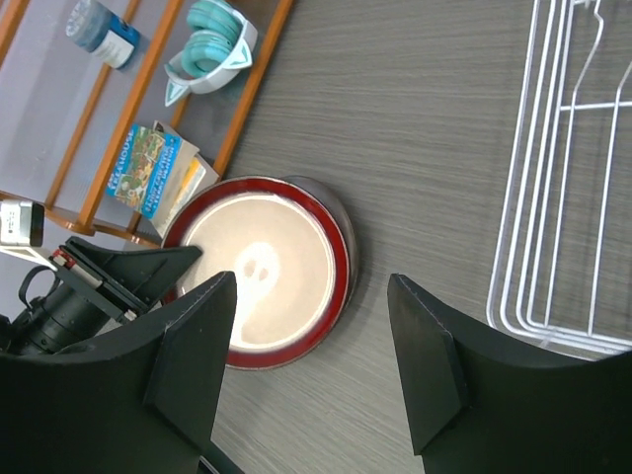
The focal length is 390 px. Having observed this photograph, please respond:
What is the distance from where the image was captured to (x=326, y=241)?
410 millimetres

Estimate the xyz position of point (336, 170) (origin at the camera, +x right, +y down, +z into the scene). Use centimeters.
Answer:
(2.3, -8.3, 48.6)

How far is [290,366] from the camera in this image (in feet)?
1.47

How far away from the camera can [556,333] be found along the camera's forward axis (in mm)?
316

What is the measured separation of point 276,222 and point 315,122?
0.17 metres

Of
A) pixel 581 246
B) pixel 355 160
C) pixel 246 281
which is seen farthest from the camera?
pixel 355 160

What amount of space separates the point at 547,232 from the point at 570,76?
0.505 ft

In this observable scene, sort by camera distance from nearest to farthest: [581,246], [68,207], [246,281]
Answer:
[581,246], [246,281], [68,207]

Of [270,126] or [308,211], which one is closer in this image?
[308,211]

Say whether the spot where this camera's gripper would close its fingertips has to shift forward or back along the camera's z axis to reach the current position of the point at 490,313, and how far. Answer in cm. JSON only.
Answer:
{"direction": "forward", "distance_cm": 19.6}

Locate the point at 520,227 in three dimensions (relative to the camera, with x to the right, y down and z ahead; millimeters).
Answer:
(187, -8, 354)

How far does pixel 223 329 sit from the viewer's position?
0.13m

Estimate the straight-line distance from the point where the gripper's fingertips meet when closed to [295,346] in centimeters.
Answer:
26.9

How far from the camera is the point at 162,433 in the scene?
0.268 feet

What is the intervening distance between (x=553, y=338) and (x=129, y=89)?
0.59 metres

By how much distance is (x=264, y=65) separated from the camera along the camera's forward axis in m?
0.59

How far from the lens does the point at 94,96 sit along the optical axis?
1.886ft

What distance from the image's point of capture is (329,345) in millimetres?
429

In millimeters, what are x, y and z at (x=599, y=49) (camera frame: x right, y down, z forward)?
(261, -173, 354)

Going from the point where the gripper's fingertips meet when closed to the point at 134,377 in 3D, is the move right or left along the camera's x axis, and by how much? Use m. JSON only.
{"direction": "left", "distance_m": 0.030}

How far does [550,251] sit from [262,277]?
285 mm

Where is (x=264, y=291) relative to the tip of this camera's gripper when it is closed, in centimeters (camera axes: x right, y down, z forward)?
(-5.7, 4.4, 28.2)

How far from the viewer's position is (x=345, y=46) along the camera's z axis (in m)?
0.53

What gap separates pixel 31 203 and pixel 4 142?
0.32 metres

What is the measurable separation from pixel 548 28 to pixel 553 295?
26.7 cm

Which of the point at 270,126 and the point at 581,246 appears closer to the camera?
the point at 581,246

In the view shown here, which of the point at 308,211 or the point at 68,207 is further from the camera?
the point at 68,207
